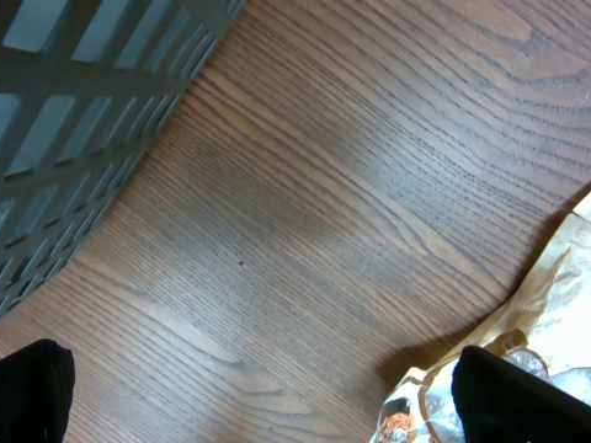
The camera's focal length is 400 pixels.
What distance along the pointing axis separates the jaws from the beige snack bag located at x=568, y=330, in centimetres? 11 cm
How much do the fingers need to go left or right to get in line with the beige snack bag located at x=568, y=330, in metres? right by 0.18 m
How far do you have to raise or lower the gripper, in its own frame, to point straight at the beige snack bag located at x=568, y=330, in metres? down by 0.09 m
